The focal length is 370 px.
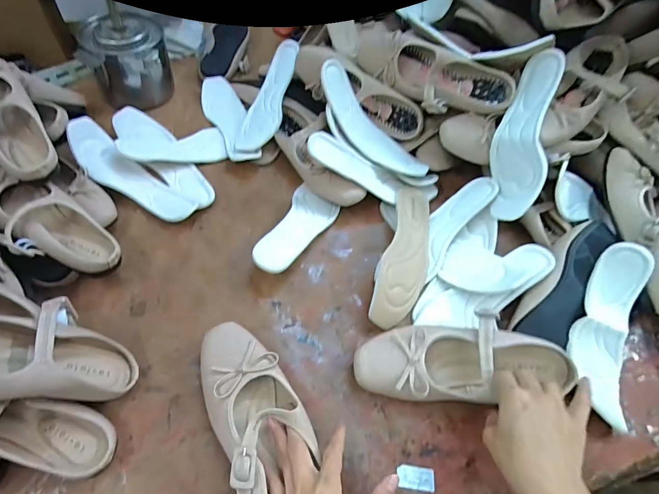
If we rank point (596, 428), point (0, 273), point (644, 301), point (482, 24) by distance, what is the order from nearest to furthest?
point (0, 273) → point (596, 428) → point (644, 301) → point (482, 24)

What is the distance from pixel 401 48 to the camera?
1.900 feet

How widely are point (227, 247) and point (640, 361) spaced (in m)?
0.578

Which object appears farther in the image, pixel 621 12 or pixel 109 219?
pixel 621 12

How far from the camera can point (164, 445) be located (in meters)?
0.392

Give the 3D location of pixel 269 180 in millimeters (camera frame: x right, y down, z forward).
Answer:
(-102, -110, 607)

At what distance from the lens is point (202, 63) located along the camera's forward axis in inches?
28.57

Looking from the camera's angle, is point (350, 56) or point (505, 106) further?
point (350, 56)

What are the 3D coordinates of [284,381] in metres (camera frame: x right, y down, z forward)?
(-0.052, 0.150, 0.414)

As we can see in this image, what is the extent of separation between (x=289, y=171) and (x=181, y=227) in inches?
7.85

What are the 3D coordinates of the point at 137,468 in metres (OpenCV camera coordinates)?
(-0.203, 0.233, 0.375)

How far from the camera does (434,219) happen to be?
0.584 meters

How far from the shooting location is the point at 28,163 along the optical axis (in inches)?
17.65

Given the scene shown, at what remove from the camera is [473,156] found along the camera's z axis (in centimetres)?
59.0

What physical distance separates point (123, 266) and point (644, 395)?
0.695 metres

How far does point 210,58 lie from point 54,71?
0.959ft

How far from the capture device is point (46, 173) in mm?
437

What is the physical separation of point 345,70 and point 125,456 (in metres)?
0.601

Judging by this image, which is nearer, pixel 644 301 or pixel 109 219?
pixel 109 219

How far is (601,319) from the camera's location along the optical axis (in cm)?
50.2

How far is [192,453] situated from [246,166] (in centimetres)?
42.4

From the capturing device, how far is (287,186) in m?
0.606

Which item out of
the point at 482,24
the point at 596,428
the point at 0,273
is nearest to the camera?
the point at 0,273
